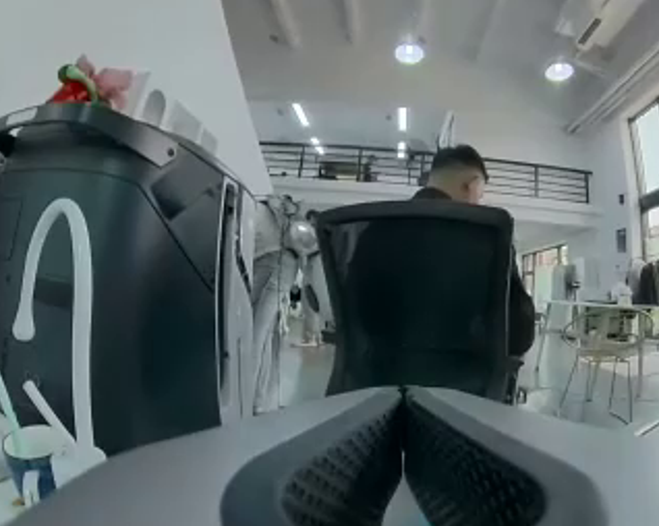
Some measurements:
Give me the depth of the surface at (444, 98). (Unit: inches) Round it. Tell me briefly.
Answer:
The distance between the lens and the surface at (444, 98) is 228 in.
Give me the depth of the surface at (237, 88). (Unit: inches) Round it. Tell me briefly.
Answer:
The distance between the lens and the surface at (237, 88) is 126 in.
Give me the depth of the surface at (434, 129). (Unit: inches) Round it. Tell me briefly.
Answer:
The distance between the lens and the surface at (434, 129) is 246 in.
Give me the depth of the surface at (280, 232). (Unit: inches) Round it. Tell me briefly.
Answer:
The distance between the lens and the surface at (280, 232) is 66 in.
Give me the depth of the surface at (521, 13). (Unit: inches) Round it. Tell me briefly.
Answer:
The distance between the lens and the surface at (521, 13) is 159 in.
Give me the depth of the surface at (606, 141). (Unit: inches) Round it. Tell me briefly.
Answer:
The distance between the lens and the surface at (606, 141) is 179 in.
